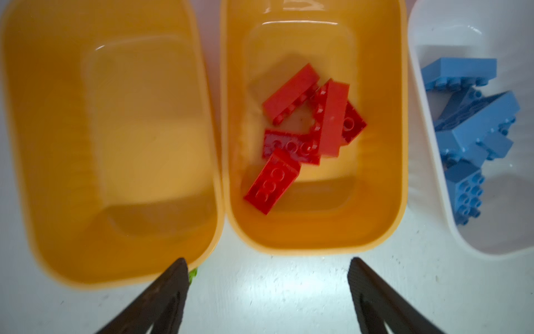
If a person looks straight into the lens, is the red lego located at column 280, row 171 on their left side relative to the blue brick located at column 477, row 120? Answer: no
If the aim is to nudge the red lego located at column 280, row 171 so it ends up further from the blue brick located at column 477, row 120, should the gripper contact the red lego located at column 280, row 171 on its left or right side from the camera's perspective? Answer: right
